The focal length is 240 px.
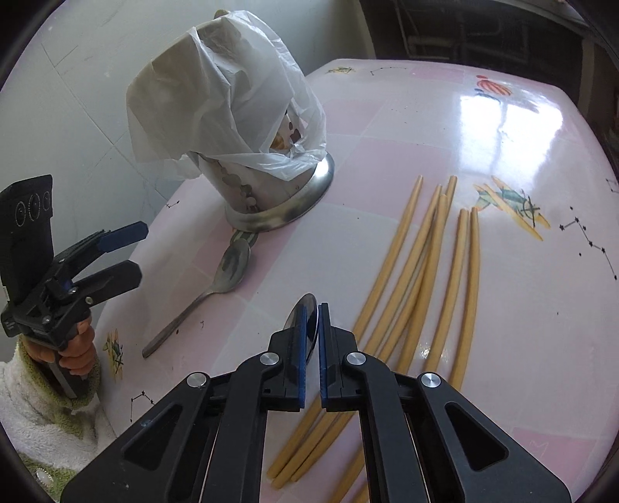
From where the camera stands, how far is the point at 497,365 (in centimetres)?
9.3

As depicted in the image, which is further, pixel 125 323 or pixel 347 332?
pixel 125 323

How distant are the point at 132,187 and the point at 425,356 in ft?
2.065

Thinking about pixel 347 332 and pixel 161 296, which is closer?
pixel 347 332

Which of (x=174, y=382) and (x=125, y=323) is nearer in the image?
(x=174, y=382)

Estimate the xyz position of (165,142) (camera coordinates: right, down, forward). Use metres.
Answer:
(-0.097, -0.072, 0.119)

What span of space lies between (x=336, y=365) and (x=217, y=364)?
0.117 m

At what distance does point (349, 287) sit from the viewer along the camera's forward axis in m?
0.151

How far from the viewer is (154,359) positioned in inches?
6.76

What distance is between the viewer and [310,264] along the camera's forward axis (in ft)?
0.554

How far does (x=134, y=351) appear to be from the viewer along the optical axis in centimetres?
18.4

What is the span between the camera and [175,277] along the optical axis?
21.4 centimetres

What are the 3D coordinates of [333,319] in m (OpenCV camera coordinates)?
(0.011, 0.040, 0.143)

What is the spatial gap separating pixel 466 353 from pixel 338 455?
91mm

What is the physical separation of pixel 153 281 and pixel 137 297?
3.6 cm

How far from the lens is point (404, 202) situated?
0.169 metres

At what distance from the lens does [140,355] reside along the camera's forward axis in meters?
0.180

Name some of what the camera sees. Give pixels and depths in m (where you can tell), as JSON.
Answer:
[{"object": "pink tabletop", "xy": [503, 309], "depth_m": 0.107}, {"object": "spoon", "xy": [310, 301]}]
